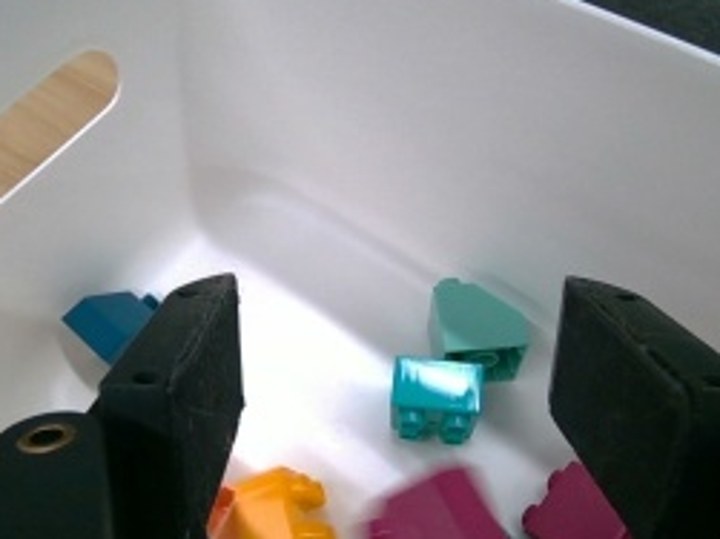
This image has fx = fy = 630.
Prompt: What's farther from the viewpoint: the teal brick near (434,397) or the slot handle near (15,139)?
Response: the slot handle

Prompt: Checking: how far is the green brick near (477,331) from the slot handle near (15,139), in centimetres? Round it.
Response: I'd say 29 centimetres.

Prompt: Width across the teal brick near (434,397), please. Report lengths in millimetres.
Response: roughly 31 millimetres

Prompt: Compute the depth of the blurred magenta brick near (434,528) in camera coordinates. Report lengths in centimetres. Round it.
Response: About 20 centimetres.

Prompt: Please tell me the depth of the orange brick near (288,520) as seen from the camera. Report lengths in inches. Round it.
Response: Looks like 8 inches.

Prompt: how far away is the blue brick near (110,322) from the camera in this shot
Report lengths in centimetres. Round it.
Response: The camera is 25 centimetres from the blue brick near (110,322).

